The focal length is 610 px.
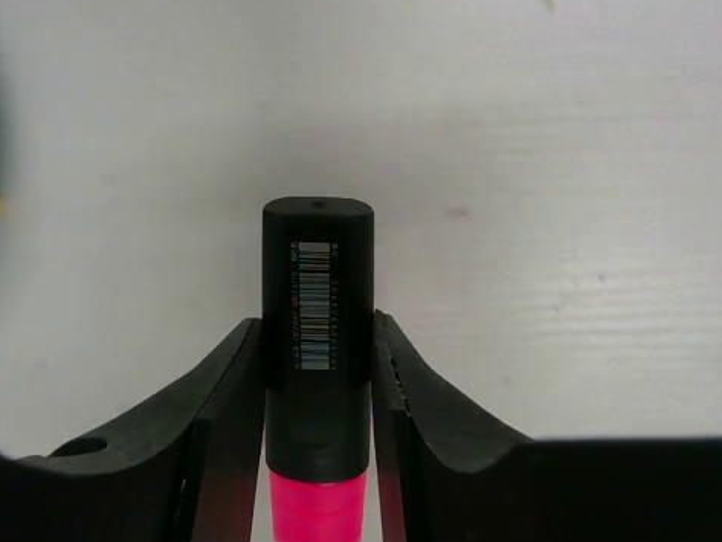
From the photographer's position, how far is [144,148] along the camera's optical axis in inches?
7.75

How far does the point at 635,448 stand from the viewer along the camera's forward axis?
0.034 meters

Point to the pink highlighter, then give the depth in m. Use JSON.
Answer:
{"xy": [316, 324], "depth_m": 0.135}

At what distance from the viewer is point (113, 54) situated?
18.7 cm

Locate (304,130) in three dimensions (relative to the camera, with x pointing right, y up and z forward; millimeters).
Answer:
(-18, 44, 188)

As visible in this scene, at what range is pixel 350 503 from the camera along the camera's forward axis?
0.159 m

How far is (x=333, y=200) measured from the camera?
0.139 meters

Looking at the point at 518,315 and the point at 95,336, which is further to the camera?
the point at 95,336

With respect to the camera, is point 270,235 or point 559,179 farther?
point 559,179

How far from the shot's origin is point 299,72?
182mm

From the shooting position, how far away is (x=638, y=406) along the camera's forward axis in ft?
0.687

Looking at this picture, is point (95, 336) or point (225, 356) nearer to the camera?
point (225, 356)

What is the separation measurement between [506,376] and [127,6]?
0.173 metres

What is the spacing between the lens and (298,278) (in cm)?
13.3

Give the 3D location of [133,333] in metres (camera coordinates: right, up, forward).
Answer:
(-0.085, -0.023, 0.223)

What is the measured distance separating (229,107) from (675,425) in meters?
0.183

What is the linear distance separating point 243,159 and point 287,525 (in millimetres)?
111

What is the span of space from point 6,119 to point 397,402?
0.178m
